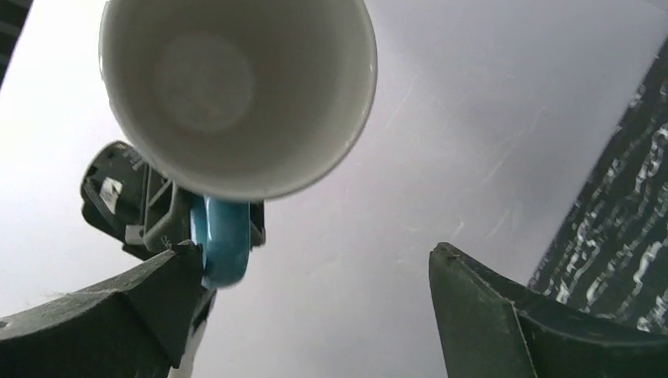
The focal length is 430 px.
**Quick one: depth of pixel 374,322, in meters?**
0.74 m.

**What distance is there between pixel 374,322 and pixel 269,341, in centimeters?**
19 cm.

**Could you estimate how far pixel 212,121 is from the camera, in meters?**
0.17 m.

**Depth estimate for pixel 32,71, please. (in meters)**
0.72 m.

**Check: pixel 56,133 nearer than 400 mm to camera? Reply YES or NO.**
NO.

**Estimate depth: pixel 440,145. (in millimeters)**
714 mm.

